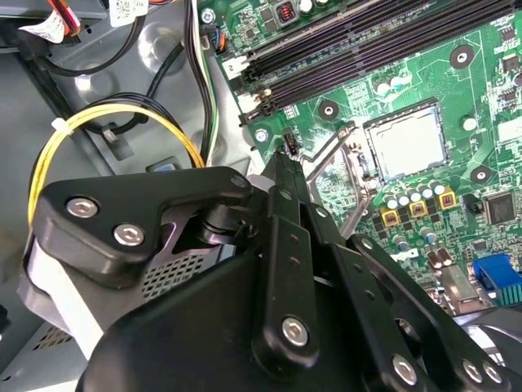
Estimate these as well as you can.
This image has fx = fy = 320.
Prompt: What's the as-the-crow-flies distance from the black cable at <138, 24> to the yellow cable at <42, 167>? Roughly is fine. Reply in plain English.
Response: The actual distance between the black cable at <138, 24> and the yellow cable at <42, 167> is close to 3in.

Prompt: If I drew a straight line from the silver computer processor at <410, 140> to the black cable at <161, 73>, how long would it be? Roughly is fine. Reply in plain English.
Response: The distance from the silver computer processor at <410, 140> to the black cable at <161, 73> is 6in.

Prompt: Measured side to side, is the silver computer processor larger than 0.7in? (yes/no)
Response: yes

